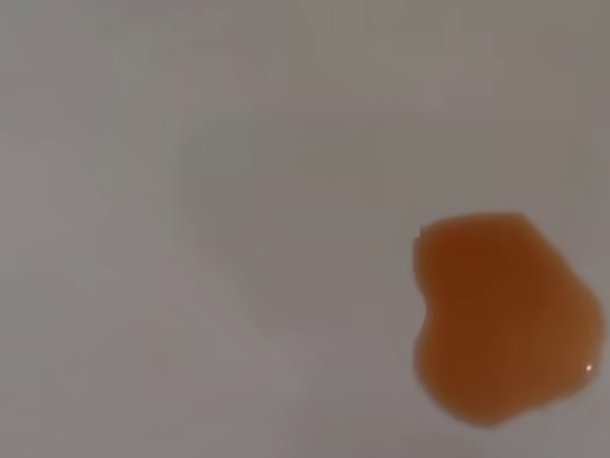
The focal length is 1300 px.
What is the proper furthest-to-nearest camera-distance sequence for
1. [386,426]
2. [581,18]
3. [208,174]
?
[581,18], [208,174], [386,426]

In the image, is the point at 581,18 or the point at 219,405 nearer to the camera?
the point at 219,405

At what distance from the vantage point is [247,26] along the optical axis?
0.348 metres

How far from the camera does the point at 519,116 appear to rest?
13.23 inches

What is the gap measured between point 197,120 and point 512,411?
0.108m

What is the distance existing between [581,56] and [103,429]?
0.164 m

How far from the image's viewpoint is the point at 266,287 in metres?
0.300

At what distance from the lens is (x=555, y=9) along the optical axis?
0.361 metres

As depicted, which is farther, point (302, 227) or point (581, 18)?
point (581, 18)

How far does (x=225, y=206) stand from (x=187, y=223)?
10 mm

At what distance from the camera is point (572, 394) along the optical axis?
288 millimetres

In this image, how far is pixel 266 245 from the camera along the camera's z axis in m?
0.307

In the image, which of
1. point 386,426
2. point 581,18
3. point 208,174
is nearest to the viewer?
point 386,426

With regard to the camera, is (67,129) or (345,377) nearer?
(345,377)

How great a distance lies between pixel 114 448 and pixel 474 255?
0.095 m

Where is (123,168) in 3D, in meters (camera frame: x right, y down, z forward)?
(-0.043, -0.015, 0.317)

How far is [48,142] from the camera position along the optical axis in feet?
1.051

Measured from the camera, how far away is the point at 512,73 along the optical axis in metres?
0.345

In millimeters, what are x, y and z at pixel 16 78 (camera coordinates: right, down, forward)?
(-71, -38, 331)

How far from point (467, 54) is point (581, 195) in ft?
0.174

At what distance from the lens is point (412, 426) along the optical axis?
0.922 feet

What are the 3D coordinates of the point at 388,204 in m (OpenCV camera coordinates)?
(0.020, -0.006, 0.316)

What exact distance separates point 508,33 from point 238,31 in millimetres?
74
